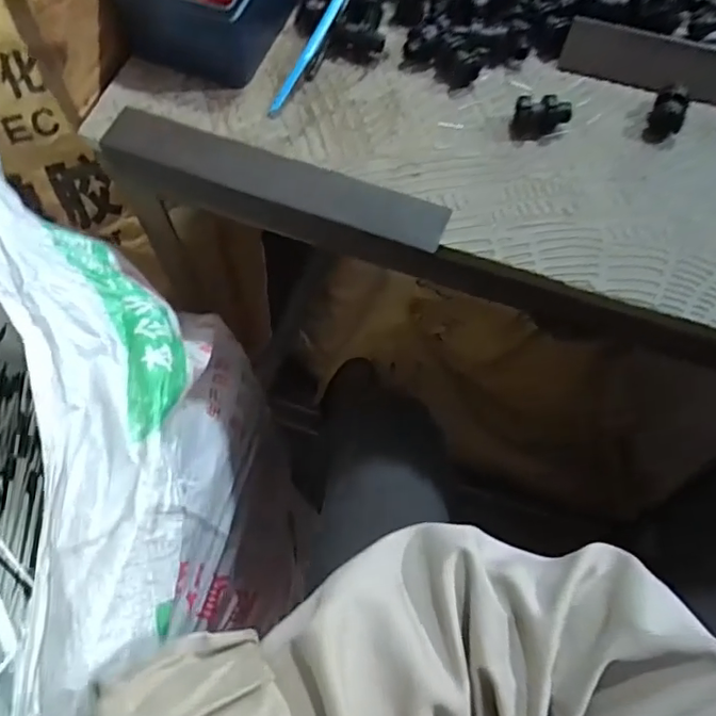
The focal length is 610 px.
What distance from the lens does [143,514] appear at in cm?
34.8

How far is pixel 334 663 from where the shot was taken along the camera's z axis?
193 mm

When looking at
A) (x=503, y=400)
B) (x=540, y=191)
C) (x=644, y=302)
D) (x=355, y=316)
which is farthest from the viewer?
(x=355, y=316)

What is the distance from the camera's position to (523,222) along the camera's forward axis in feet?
1.344

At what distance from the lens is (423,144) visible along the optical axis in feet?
1.410

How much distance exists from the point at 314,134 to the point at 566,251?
0.189 m

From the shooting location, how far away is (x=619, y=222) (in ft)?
1.348

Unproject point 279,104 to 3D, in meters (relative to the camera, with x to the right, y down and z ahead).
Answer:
(-0.056, -0.181, 0.438)

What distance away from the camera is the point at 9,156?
0.648 metres

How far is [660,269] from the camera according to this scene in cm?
39.2

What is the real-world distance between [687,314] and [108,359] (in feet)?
1.234

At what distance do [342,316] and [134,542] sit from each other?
0.983 meters

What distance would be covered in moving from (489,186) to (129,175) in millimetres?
272

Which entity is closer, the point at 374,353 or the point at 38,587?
the point at 38,587

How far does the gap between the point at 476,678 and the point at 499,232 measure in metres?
0.283

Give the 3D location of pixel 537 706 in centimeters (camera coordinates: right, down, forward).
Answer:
(5.7, 11.1, 19.5)

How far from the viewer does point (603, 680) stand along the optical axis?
19.0 cm

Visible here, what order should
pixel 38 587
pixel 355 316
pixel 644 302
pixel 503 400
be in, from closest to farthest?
pixel 38 587, pixel 644 302, pixel 503 400, pixel 355 316

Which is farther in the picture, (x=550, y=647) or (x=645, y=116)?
(x=645, y=116)

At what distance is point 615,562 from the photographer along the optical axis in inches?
9.40

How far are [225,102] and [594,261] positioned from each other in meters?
0.282

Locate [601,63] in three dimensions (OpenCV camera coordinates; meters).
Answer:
(0.184, -0.223, 0.465)

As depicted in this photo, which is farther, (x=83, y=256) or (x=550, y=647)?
(x=83, y=256)
